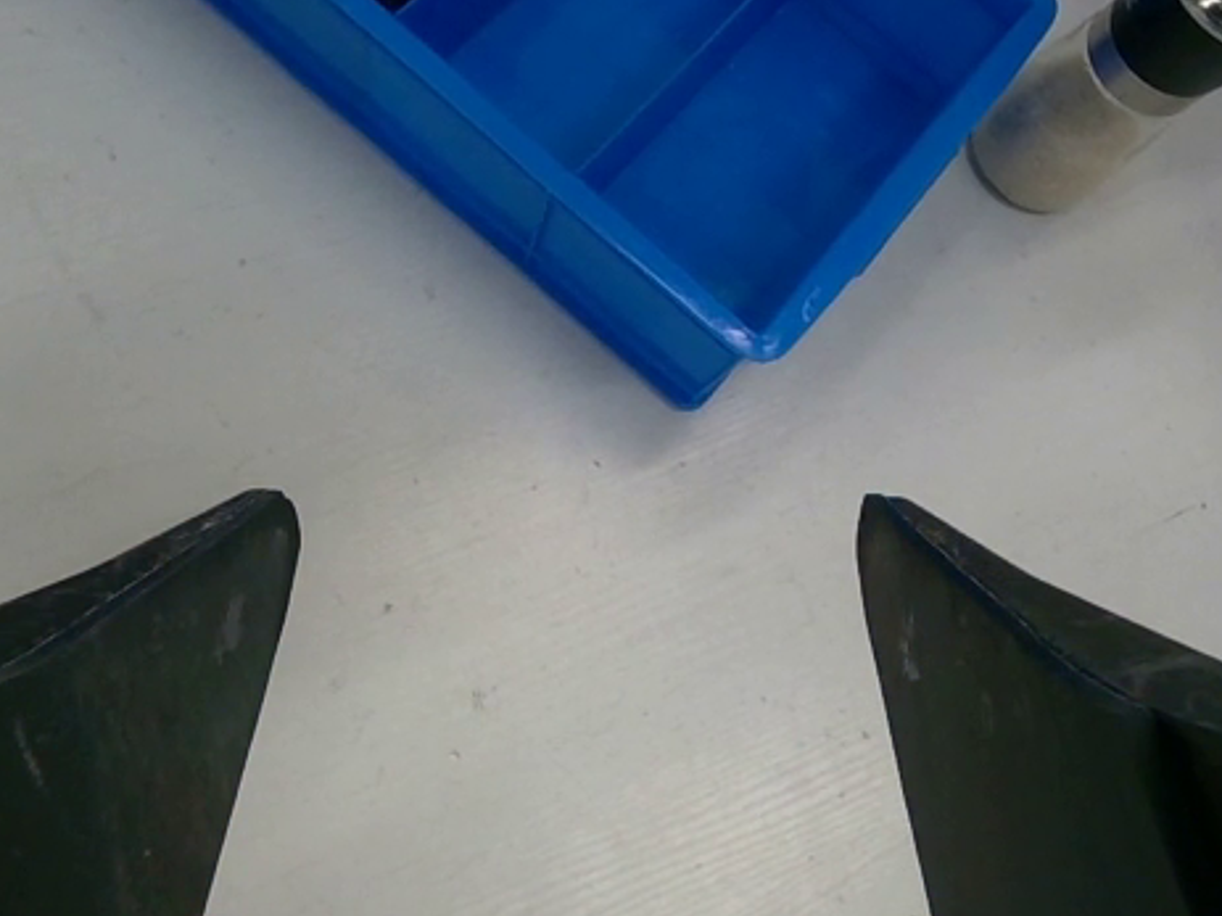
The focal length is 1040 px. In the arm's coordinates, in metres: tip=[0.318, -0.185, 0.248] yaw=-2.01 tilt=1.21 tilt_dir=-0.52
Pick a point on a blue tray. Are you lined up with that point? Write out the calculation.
Blue tray: at (684, 80)
Where the gripper would land if lowered vertically: (450, 647)
Gap right in the image ~ 0.072 m
Gap up in the image ~ 0.205 m
Image right, in the arm's axes = (cos(yaw), sin(yaw)) = (cos(-2.01), sin(-2.01)) = (-0.425, -0.905)
Image up, in the arm's axes = (-sin(yaw), cos(yaw)) = (0.905, -0.425)
Move = gap right * image right + gap up * image up = 0.072 * (-0.425, -0.905) + 0.205 * (0.905, -0.425) = (0.155, -0.152) m
Target = tip + move = (0.318, -0.185) + (0.155, -0.152) = (0.473, -0.337) m
Length of the move = sqrt(0.155**2 + (-0.152)**2) = 0.217 m
Lined up (within 0.02 m)? 0.217 >= 0.02, so no
